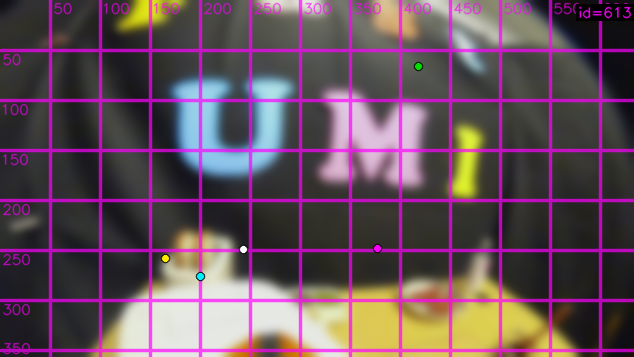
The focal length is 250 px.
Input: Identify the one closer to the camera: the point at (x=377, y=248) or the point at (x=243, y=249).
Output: Between the point at (x=377, y=248) and the point at (x=243, y=249), the lens is nearest to the point at (x=243, y=249).
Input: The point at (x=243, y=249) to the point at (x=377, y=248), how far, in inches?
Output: Straight-line distance, the point at (x=243, y=249) to the point at (x=377, y=248): 16.4 inches.
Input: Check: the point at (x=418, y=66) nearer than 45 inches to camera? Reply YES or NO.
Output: YES.
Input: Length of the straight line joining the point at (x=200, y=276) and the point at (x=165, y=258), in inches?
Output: The direct distance between the point at (x=200, y=276) and the point at (x=165, y=258) works out to 12.2 inches.
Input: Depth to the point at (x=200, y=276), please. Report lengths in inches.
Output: Seen from the camera, the point at (x=200, y=276) lies at a depth of 14.5 inches.
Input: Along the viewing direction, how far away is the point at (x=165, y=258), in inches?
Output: In this image, the depth of the point at (x=165, y=258) is roughly 22.7 inches.
